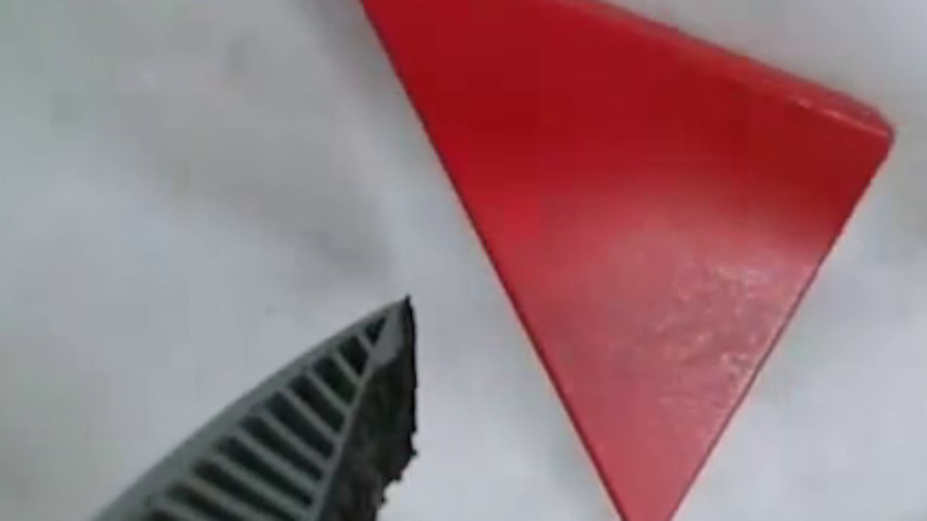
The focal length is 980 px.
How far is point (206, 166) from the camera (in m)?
0.121
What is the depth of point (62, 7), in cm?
11.4
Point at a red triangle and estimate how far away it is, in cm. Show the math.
Position in the image: (659, 188)
Opposite edges: (480, 232), (792, 76)
Size in pixels = sqrt((792 - 480)**2 + (232 - 76)**2) = 349 px
Physical size ~ 4.0 cm
Distance from the camera = focal length * physical size / size in pixels = 980 * 4.0 / 349 = 11.2 cm
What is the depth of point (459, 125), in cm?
11.0
